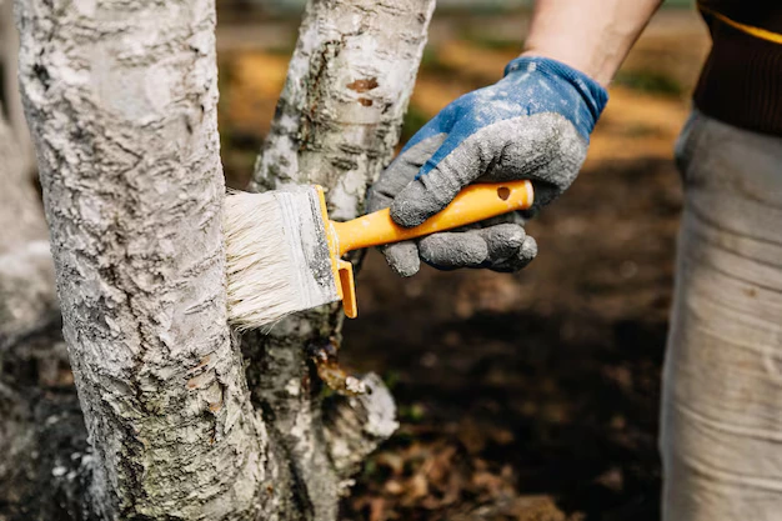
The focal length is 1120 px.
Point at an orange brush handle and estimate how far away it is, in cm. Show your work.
Location: (439, 221)
Endpoints: (336, 241), (531, 191)
Span in pixels = sqrt((531 - 336)^2 + (241 - 191)^2) = 201 px
Physical span ≈ 15.7 cm
Distance from the camera = focal length * physical span / span in pixels = 1120 * 15.7 / 201 = 87.5 cm
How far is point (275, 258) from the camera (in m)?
0.838
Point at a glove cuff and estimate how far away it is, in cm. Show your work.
Location: (572, 79)
Endpoints: (521, 56), (601, 113)
Span in pixels = sqrt((601 - 521)^2 + (113 - 56)^2) = 98 px
Physical span ≈ 8.1 cm
Distance from the camera = focal length * physical span / span in pixels = 1120 * 8.1 / 98 = 92.6 cm
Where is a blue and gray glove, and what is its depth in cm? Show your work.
Location: (490, 153)
Endpoints: (387, 260), (585, 75)
Span in pixels = sqrt((585 - 387)^2 + (260 - 75)^2) = 271 px
Physical span ≈ 21.2 cm
Distance from the camera = focal length * physical span / span in pixels = 1120 * 21.2 / 271 = 87.6 cm
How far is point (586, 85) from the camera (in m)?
0.926
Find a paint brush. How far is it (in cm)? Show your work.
Location: (316, 246)
Endpoints: (226, 269), (531, 191)
Span in pixels = sqrt((531 - 226)^2 + (269 - 191)^2) = 315 px
Physical span ≈ 23.7 cm
Distance from the camera = focal length * physical span / span in pixels = 1120 * 23.7 / 315 = 84.3 cm
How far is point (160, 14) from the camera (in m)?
0.725
